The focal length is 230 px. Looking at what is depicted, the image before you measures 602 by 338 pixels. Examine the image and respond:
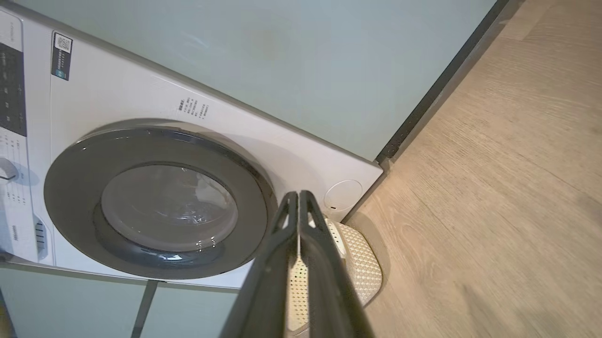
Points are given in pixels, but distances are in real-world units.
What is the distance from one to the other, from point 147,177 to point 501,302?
66.7 cm

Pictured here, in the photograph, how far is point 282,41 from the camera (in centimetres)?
37.1

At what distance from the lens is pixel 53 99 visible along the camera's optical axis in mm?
345

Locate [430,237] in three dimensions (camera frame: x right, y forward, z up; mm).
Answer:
(271, 468, -146)

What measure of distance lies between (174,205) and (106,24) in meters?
0.37

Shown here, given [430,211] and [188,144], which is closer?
[188,144]

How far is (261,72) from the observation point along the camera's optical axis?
1.277 feet

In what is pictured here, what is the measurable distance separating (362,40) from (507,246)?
420 mm

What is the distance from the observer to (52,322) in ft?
2.16

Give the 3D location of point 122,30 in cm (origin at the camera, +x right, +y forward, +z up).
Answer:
(-25.1, 31.4, 19.6)

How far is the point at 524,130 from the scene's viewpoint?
15.22 inches

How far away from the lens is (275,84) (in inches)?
16.04

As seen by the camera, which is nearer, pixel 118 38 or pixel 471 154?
pixel 118 38

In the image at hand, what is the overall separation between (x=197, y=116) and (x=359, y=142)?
33.9 cm

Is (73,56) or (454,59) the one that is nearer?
(73,56)

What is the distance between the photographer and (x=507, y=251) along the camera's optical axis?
1.154ft

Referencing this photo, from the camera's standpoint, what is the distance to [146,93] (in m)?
0.37

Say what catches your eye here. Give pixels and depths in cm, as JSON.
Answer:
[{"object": "door", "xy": [155, 202], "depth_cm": 51.5}]
